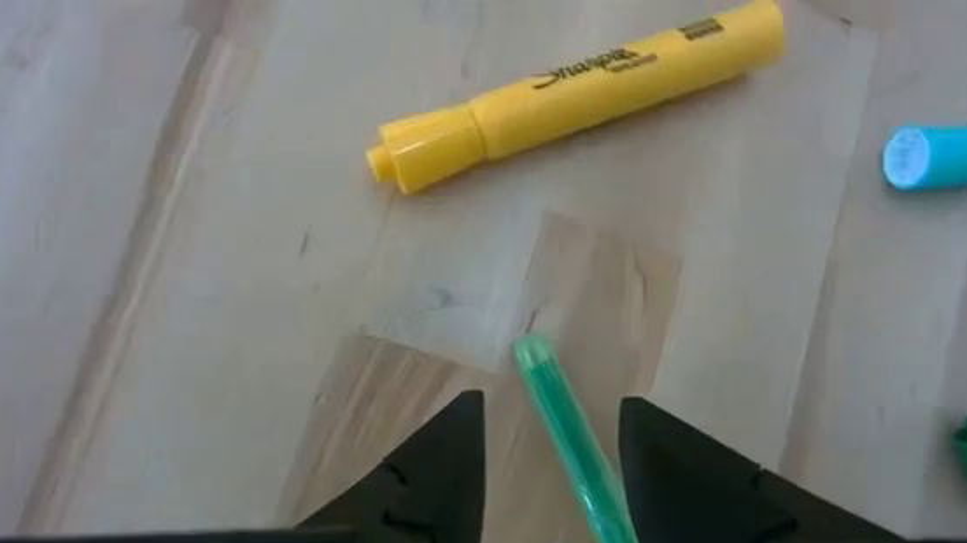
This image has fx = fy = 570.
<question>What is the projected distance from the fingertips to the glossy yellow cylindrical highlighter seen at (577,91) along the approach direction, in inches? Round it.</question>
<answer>2 inches</answer>
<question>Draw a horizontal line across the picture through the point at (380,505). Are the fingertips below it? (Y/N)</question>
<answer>N</answer>
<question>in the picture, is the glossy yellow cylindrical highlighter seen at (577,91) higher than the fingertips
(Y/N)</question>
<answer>Y</answer>
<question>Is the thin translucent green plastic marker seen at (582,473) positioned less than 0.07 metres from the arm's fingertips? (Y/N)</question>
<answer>Y</answer>
